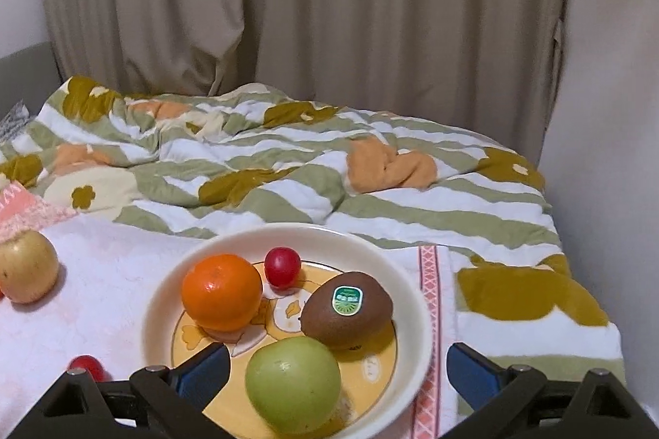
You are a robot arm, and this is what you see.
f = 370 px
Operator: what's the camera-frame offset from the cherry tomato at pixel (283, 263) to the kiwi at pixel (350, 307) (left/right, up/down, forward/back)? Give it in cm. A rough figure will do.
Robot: 5 centimeters right, 3 centimeters down, 5 centimeters back
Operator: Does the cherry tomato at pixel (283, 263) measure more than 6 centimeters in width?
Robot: no
